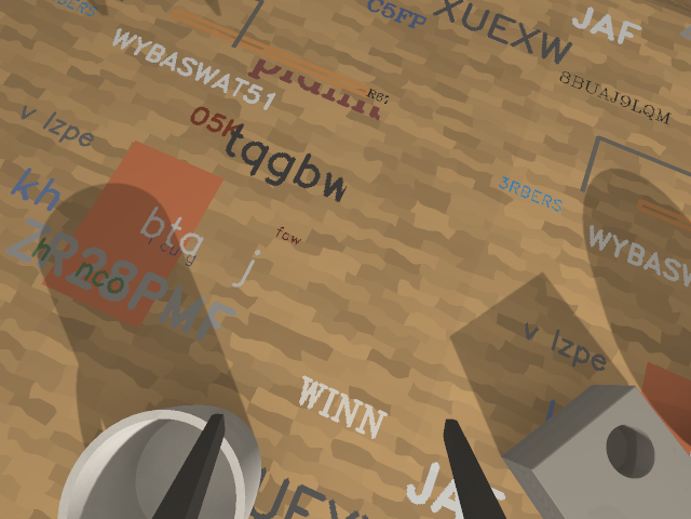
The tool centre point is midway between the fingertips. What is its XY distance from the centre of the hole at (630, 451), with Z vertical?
16cm.
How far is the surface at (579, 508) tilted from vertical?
90°.
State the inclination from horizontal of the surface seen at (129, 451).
88°.
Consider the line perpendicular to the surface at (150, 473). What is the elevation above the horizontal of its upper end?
90°.
